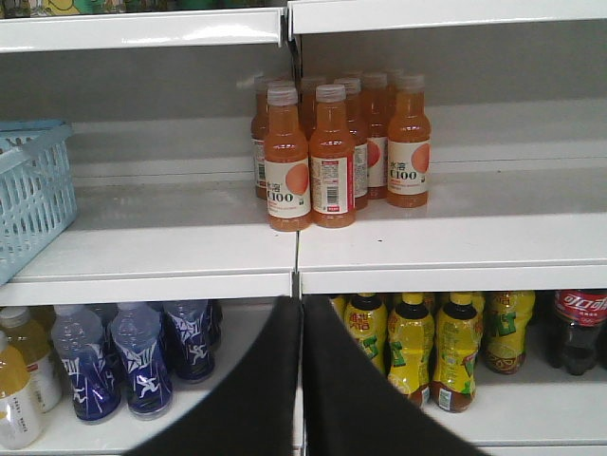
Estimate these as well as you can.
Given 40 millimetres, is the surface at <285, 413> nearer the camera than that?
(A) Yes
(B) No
B
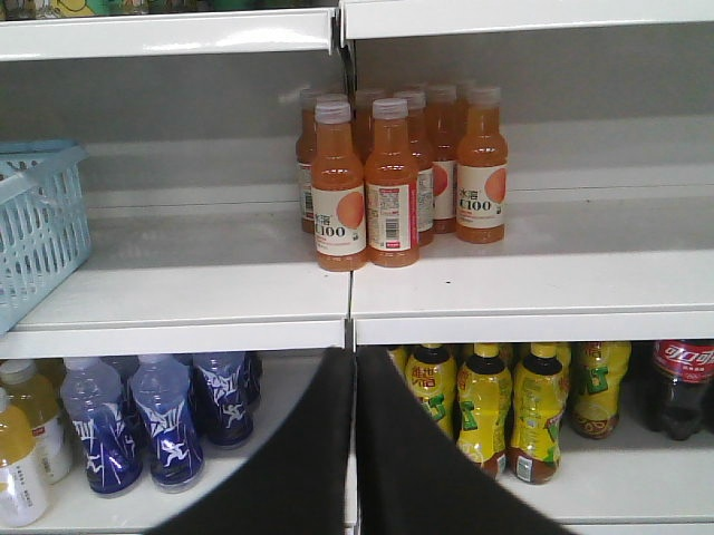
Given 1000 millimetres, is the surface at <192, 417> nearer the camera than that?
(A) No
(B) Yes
B
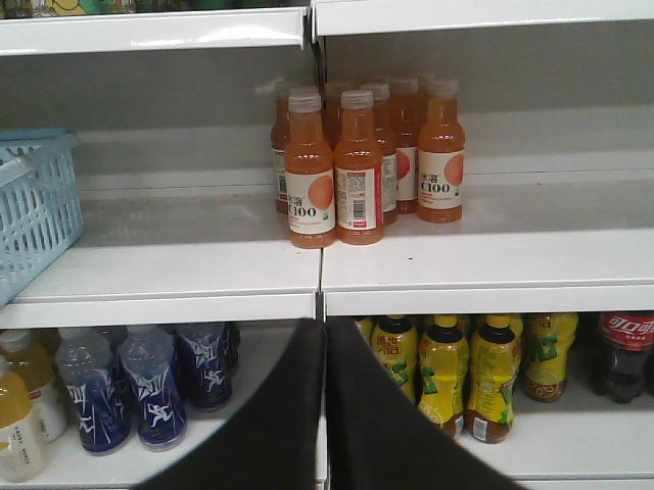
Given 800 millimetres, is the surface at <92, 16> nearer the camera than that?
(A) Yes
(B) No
A
